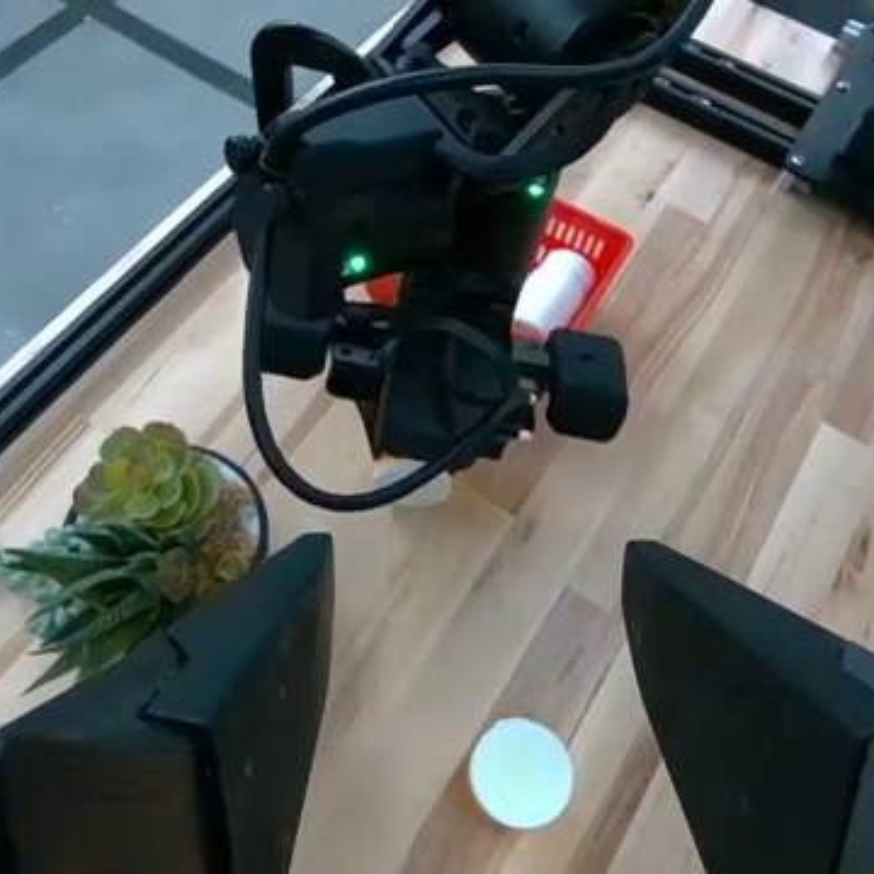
1. Q: in the tool frame, how should the end effector translate to align with the basket at (576, 231) in meters? A rough figure will do. Return JSON. Positive means right and up.
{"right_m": 0.09, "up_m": 0.01}
2. For alignment with the white cap at (518, 768), how should the TCP move across and up or down in its own frame in meters? A rough figure will do. Return JSON. Use signs: + is right and up.
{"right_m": 0.03, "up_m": -0.20}
3. Along the approach direction, how far must the gripper still advance to reach the white cap at (518, 768) in meters? A rough figure will do. Return JSON.
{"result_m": 0.18}
4. Still short of the basket at (576, 231) after the jaws advance 0.22 meters straight ahead? Return JSON.
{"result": true}
